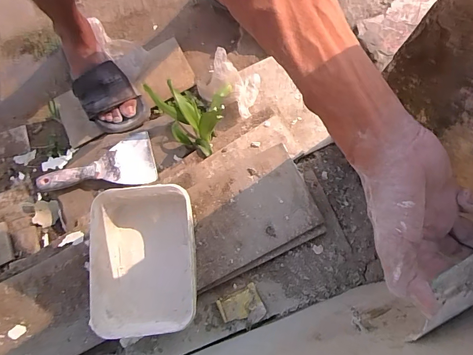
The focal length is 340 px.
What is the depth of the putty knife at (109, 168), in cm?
61.6
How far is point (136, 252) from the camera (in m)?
0.465
